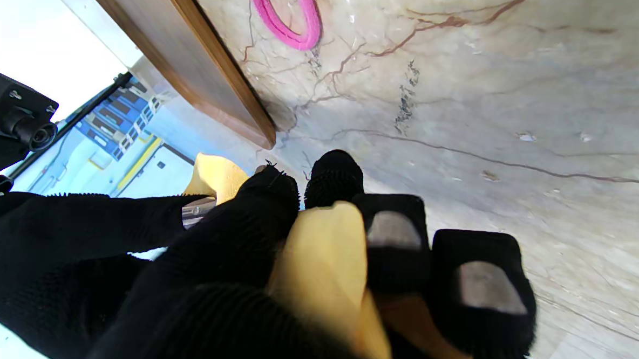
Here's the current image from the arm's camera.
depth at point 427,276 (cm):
8
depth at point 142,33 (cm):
33
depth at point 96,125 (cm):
88
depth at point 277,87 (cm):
22
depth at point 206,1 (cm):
19
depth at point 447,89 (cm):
11
